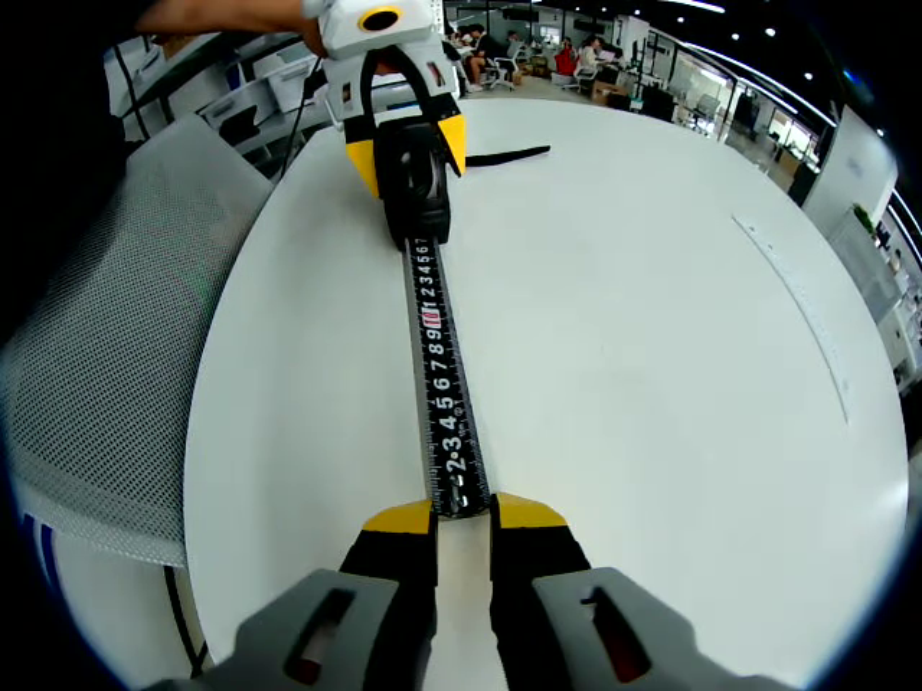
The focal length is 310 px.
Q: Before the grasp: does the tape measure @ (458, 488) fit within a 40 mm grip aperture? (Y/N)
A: Y
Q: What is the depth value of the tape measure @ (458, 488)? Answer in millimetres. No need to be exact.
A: 118 mm
